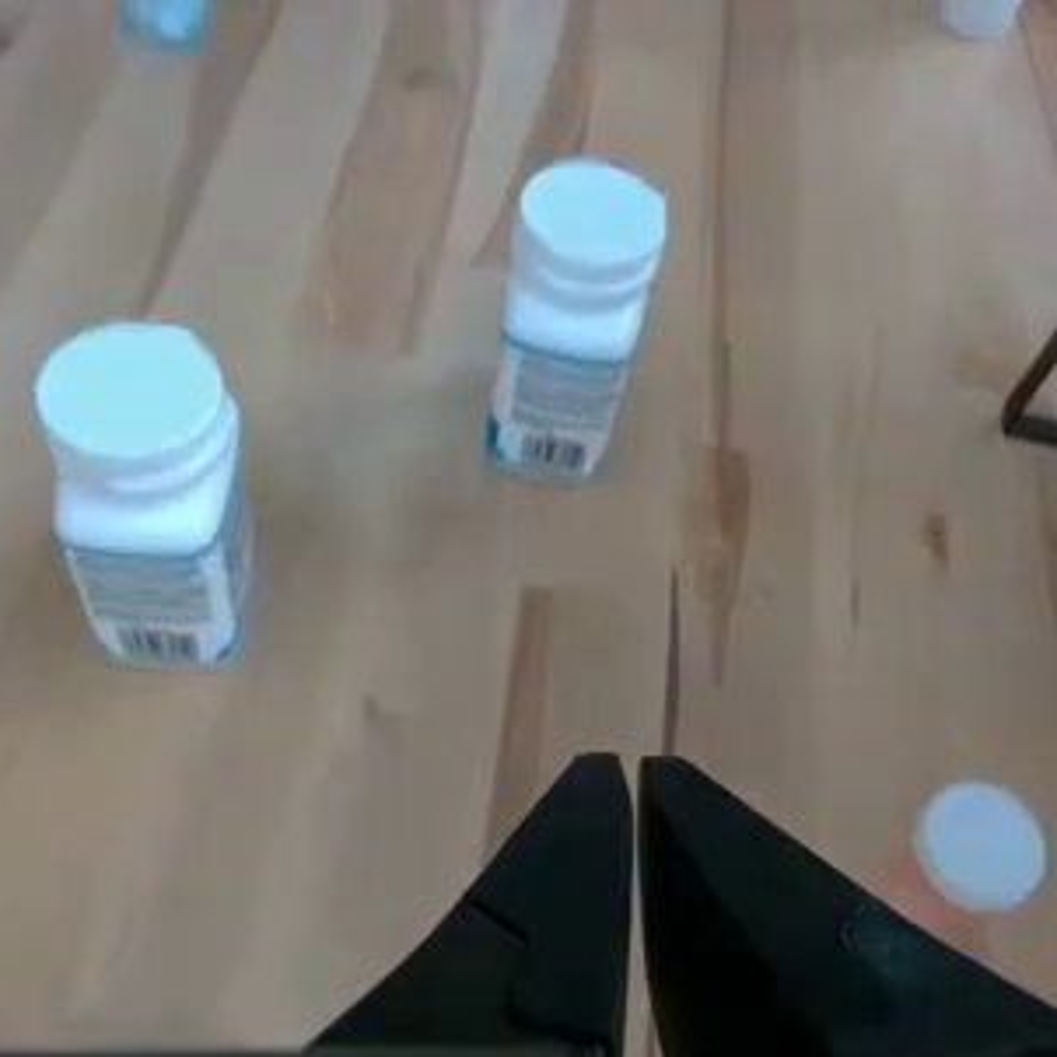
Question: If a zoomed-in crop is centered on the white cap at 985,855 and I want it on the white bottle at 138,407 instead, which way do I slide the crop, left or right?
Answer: left

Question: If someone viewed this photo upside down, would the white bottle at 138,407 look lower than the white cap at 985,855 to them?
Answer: yes

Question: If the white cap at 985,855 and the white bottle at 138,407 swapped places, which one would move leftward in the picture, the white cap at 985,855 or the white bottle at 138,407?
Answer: the white cap

